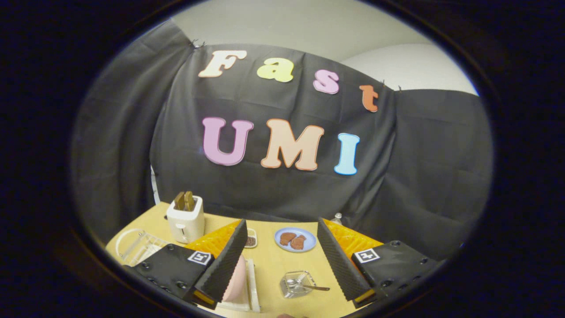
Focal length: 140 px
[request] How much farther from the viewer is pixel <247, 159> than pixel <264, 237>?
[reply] around 25.5 centimeters
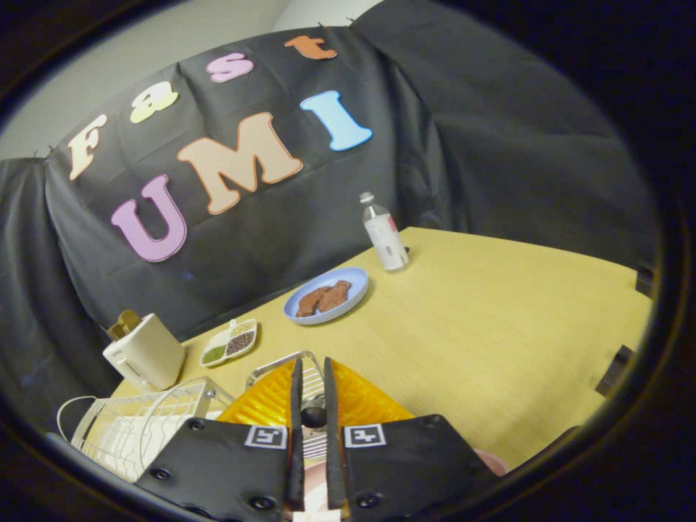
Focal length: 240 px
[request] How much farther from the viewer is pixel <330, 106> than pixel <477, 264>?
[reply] around 31.7 centimeters
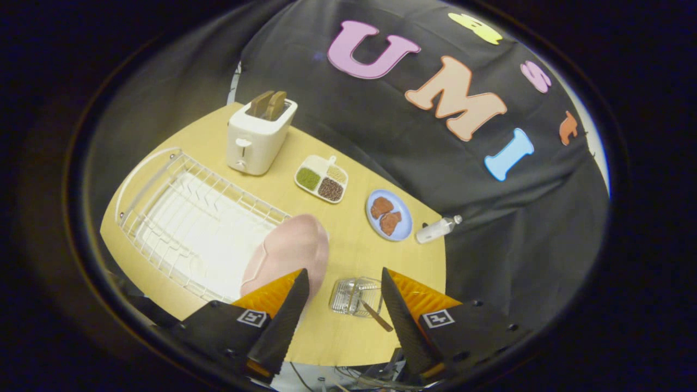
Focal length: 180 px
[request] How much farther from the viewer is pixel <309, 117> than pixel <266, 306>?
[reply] around 66.3 centimeters
